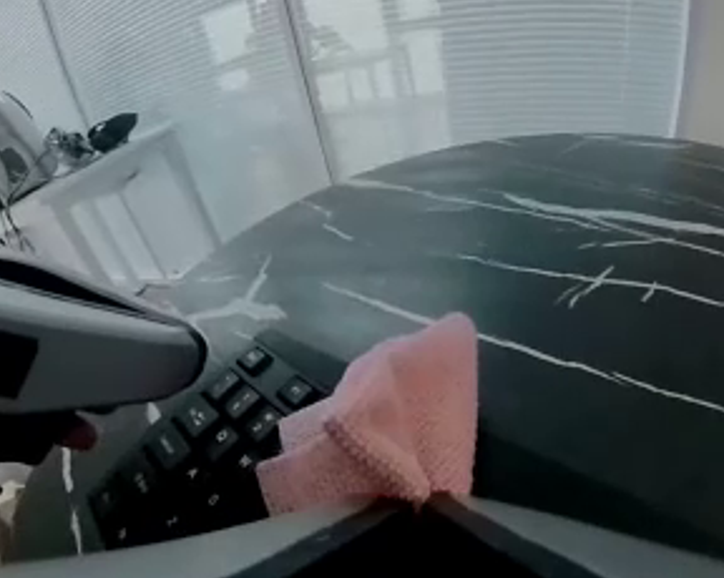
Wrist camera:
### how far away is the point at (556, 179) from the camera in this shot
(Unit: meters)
0.325 meters

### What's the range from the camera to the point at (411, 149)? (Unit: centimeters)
110.1 centimeters

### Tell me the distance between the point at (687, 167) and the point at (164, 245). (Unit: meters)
1.820 meters

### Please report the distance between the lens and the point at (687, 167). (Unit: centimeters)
29.9 centimeters

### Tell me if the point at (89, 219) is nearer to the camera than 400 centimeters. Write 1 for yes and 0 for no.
1

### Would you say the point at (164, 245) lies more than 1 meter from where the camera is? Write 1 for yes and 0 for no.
1

